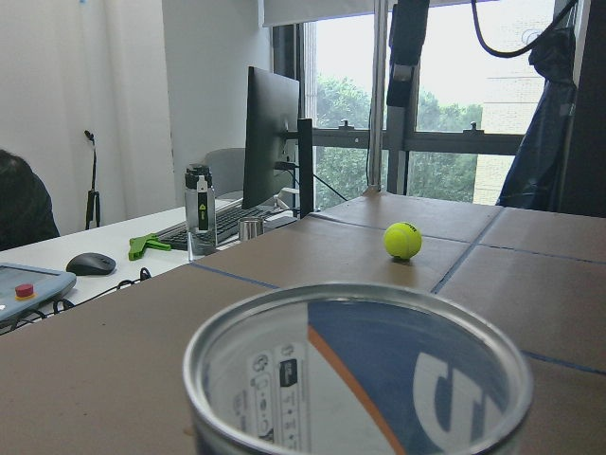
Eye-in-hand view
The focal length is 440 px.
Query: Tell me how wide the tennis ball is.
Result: 6.5 cm
